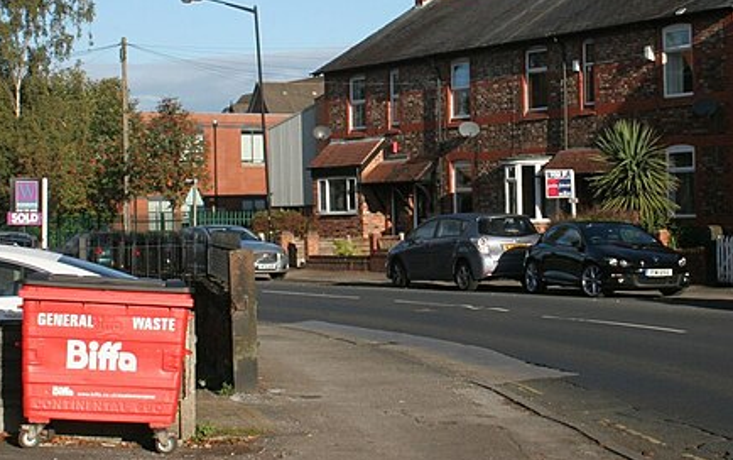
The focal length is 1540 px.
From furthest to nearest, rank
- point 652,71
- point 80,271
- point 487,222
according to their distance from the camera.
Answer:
point 652,71 > point 487,222 > point 80,271

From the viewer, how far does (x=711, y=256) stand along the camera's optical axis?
3389 centimetres

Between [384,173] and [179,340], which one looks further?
[384,173]

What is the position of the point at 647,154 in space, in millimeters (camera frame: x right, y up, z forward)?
(7044, 1879, 38457)

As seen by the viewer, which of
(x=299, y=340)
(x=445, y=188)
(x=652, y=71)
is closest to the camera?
(x=299, y=340)

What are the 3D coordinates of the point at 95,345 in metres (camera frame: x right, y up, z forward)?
(-1.95, -0.83, 11.24)

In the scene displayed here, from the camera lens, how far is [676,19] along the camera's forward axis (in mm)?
39435

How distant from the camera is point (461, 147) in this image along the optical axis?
1880 inches

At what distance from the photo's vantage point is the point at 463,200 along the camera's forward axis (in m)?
48.3

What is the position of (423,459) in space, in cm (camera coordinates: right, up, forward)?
(42, -169, 1146)

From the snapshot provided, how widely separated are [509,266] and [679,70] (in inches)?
381

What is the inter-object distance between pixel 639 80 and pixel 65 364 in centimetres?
3167

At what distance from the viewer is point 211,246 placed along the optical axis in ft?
54.8

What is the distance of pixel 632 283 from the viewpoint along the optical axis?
97.7 ft

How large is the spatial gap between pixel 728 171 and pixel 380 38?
19.4 m

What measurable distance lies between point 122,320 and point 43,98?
44554mm

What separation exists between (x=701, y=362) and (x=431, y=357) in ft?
11.4

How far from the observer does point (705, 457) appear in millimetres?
11697

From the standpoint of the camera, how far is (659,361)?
1815cm

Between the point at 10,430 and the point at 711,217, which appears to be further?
the point at 711,217

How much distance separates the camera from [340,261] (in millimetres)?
47565

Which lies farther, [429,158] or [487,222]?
[429,158]

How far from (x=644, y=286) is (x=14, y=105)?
30.5 meters
